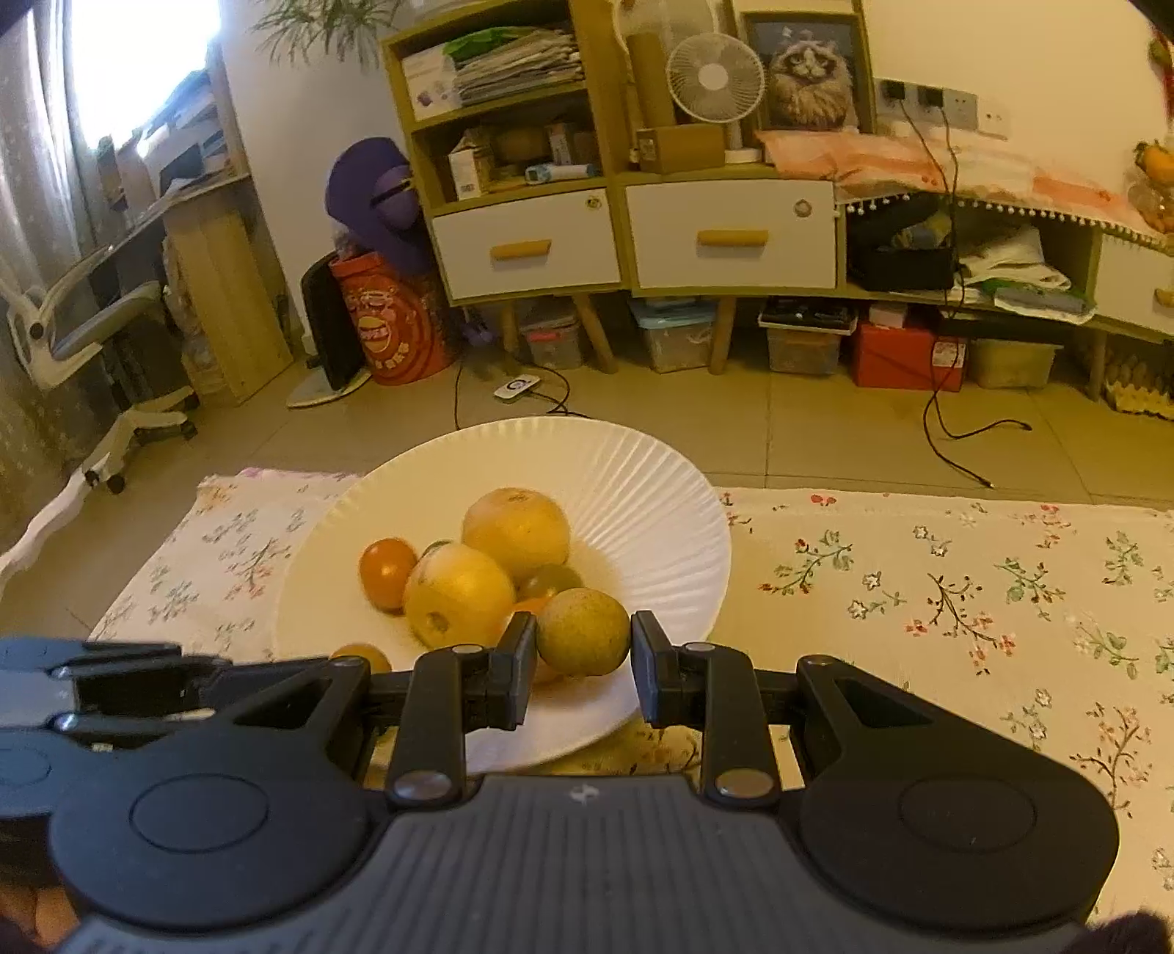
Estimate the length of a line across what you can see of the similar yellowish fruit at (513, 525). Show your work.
True size ≈ 5.0 cm
Endpoints: (479, 499), (563, 563)
Apparent size = √((563 − 479)² + (563 − 499)²) = 106 px
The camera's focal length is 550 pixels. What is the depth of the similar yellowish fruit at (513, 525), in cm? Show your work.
Distance from the camera = focal length × true size / apparent size = 550 × 5.0 / 106 = 25.9 cm
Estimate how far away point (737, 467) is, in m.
0.829
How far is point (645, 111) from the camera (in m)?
0.830
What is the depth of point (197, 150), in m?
1.260
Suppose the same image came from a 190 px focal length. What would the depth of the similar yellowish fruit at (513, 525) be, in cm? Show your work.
Distance from the camera = focal length × true size / apparent size = 190 × 5.0 / 106 = 9.0 cm
